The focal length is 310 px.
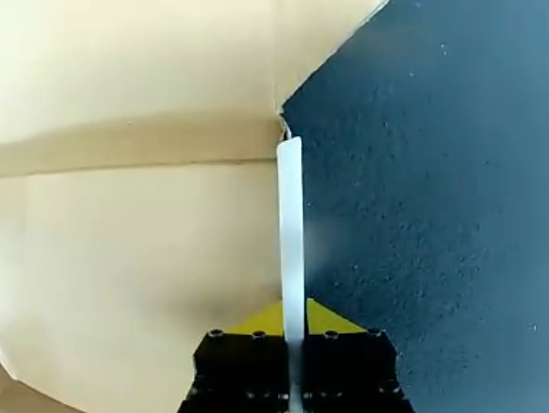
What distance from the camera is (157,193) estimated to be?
4.09 inches

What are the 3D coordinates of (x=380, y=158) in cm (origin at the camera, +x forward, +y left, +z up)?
(10.5, -3.8, 1.7)

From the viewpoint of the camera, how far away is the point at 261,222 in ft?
0.33

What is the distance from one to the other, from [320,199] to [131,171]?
7.0 centimetres

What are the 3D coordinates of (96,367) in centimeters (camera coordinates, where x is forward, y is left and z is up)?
(11.2, 8.6, -7.6)

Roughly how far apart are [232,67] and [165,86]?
0.03m

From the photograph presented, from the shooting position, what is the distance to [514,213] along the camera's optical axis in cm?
10.0

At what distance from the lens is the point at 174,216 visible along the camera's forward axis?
0.340 ft

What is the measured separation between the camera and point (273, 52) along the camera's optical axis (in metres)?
0.10

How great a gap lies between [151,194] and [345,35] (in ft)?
0.30

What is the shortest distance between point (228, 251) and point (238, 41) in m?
0.07

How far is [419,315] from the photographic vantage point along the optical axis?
0.347ft

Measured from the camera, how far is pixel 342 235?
0.352 ft

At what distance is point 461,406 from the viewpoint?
0.10m

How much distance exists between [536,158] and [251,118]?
0.12m

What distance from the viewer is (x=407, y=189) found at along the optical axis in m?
0.10

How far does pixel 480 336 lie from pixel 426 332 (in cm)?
3.0

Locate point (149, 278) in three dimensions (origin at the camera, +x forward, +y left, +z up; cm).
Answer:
(10.6, 4.7, -2.7)
